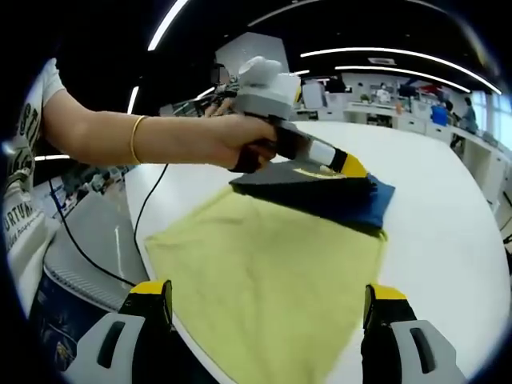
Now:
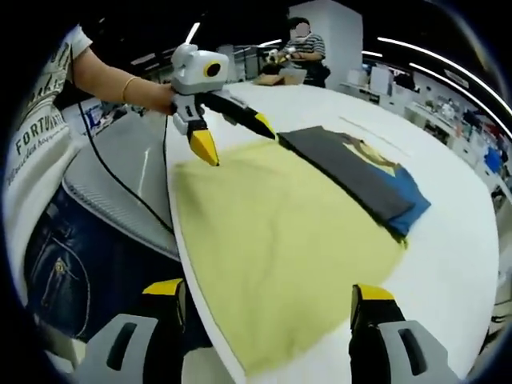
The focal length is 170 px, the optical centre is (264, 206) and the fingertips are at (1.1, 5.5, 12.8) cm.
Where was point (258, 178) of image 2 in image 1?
[224, 231]
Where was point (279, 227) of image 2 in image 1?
[257, 269]
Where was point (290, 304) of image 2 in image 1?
[292, 337]
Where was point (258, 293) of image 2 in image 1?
[257, 336]
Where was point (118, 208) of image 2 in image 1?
[102, 290]
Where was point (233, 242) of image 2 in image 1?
[219, 299]
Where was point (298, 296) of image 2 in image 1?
[298, 326]
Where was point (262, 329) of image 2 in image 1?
[275, 368]
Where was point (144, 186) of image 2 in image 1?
[123, 266]
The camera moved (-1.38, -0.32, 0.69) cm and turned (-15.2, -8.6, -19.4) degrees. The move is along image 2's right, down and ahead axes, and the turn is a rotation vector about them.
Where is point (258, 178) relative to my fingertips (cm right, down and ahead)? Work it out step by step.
Same point in image 1: (224, 231)
Lens distortion: small
With the camera's turn undone = (224, 231) rotated by (15.2, 8.6, 19.4) degrees = (251, 176)
Disparity in x = 251 - 258 = -7 px, too small to triangulate
Depth by eye ~ 27.4 cm
Right of the camera = (x - centre x) * depth / focal length = (258 - 264) * 27.4 / 170 = -1.0 cm
Down from the camera = (y - centre y) * depth / focal length = (178 - 206) * 27.4 / 170 = -4.5 cm
From the fingertips = (right, down, depth) - fingertips = (-1.0, -4.5, 27.4) - (1.1, 5.5, 12.8) = (-2.1, -10.0, 14.6) cm
Is that point where the fingertips would close? no
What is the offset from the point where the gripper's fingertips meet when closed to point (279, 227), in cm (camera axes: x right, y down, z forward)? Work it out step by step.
Same point in image 1: (257, 269)
Lens distortion: small
With the camera's turn undone = (257, 269) rotated by (15.2, 8.6, 19.4) degrees = (270, 221)
Disparity in x = 270 - 279 = -9 px, too small to triangulate
Depth by eye ~ 20.7 cm
Right of the camera = (x - centre x) * depth / focal length = (279 - 264) * 20.7 / 170 = 1.8 cm
Down from the camera = (y - centre y) * depth / focal length = (227 - 206) * 20.7 / 170 = 2.6 cm
From the fingertips = (right, down, depth) - fingertips = (1.8, 2.6, 20.7) - (1.1, 5.5, 12.8) = (0.7, -2.9, 7.9) cm
Is that point where the fingertips would close? no
